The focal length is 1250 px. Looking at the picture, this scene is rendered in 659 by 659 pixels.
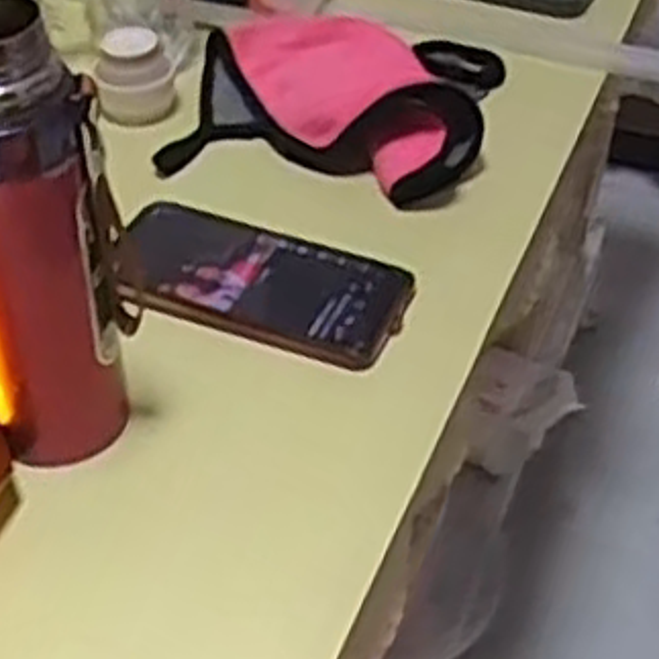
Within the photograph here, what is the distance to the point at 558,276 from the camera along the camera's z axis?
127.9 cm

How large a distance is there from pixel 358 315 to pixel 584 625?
1.865ft

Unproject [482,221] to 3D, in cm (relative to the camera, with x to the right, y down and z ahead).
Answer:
(9.2, -6.5, 75.5)

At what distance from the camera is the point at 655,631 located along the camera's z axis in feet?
3.639

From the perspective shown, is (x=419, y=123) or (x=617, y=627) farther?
(x=617, y=627)

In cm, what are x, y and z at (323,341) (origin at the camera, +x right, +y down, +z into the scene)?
(-0.3, 0.6, 63.5)

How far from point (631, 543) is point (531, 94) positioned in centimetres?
47.0

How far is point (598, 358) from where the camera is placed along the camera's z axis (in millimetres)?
1392

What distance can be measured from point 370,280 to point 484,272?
0.118 metres

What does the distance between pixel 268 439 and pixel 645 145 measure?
103.6 centimetres

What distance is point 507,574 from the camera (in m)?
1.062

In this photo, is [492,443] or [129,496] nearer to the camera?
[129,496]

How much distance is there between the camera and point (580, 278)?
1.303 metres

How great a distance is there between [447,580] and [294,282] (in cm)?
45.7

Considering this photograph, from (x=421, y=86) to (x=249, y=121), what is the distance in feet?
0.378

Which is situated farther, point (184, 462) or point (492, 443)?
point (492, 443)

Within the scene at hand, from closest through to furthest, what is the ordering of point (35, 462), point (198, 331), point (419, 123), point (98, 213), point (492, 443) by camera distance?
point (98, 213), point (35, 462), point (198, 331), point (419, 123), point (492, 443)

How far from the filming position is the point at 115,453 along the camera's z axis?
1.963 ft

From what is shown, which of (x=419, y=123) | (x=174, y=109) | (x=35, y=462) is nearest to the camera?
(x=35, y=462)

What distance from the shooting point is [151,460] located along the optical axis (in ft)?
1.985

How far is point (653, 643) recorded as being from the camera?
3.636 ft

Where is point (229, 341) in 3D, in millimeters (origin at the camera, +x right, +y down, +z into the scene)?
(-51, 6, 645)

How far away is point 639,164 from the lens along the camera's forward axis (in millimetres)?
1573
